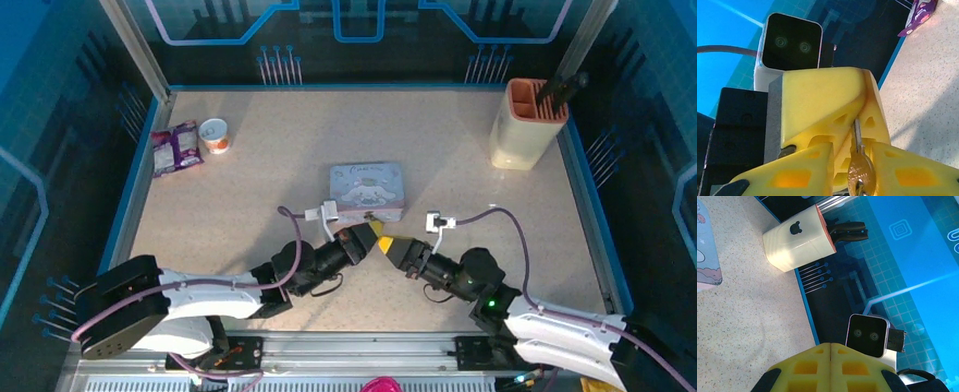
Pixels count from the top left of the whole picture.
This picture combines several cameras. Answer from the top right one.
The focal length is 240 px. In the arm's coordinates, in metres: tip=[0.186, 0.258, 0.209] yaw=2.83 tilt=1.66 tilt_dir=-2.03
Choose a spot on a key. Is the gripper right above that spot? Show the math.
Key: at (860, 176)
Where the gripper would land: (851, 154)
Gap right in the picture ≈ 0.003 m
Gap up in the picture ≈ -0.014 m
Picture right, in the arm's axes = (cos(yaw), sin(yaw)) = (cos(2.83), sin(2.83)) = (-0.952, 0.307)
Picture up, in the arm's axes = (-sin(yaw), cos(yaw)) = (-0.307, -0.952)
Move = gap right * picture right + gap up * picture up = 0.003 * (-0.952, 0.307) + (-0.014) * (-0.307, -0.952) = (0.001, 0.014) m
Target = tip + move = (0.186, 0.258) + (0.001, 0.014) = (0.187, 0.272) m
Distance to move = sqrt(0.001^2 + 0.014^2) = 0.014 m
Lined up (within 0.02 m)? 0.014 < 0.02, so yes
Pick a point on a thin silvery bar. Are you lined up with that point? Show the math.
Thin silvery bar: at (857, 132)
Where the gripper would land: (851, 154)
Gap right in the picture ≈ 0.011 m
Gap up in the picture ≈ -0.001 m
Picture right, in the arm's axes = (cos(yaw), sin(yaw)) = (cos(2.83), sin(2.83)) = (-0.952, 0.307)
Picture up, in the arm's axes = (-sin(yaw), cos(yaw)) = (-0.307, -0.952)
Move = gap right * picture right + gap up * picture up = 0.011 * (-0.952, 0.307) + (-0.001) * (-0.307, -0.952) = (-0.010, 0.004) m
Target = tip + move = (0.186, 0.258) + (-0.010, 0.004) = (0.176, 0.262) m
Distance to move = sqrt((-0.010)^2 + 0.004^2) = 0.011 m
Lined up (within 0.02 m)? 0.011 < 0.02, so yes
